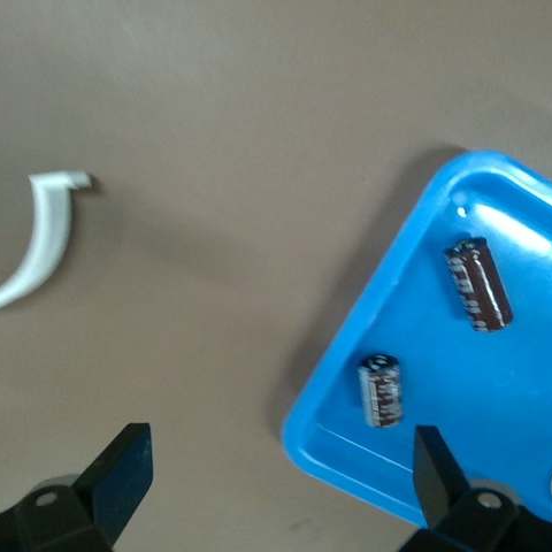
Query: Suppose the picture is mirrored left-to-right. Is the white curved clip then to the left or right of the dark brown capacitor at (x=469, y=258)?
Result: right
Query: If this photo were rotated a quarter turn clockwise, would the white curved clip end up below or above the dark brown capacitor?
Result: above
